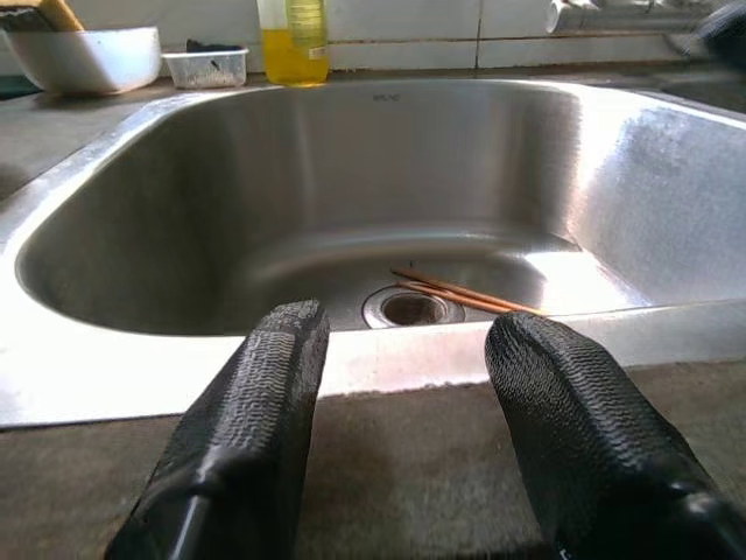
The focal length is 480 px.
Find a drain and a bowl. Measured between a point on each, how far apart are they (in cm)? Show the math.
Drain: pixel (394, 306), depth: about 49.7 cm
Bowl: pixel (118, 61), depth: about 42.6 cm
Gap across the image: about 33.7 cm
Depth gap = 49.7 - 42.6 = 7.1 cm
Straight-line distance = sqrt(gap across the image^2 + depth gap^2) = sqrt(33.7^2 + 7.1^2) = 34.4 cm
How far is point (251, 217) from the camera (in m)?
0.48
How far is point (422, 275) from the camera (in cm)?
53.9
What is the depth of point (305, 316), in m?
0.10
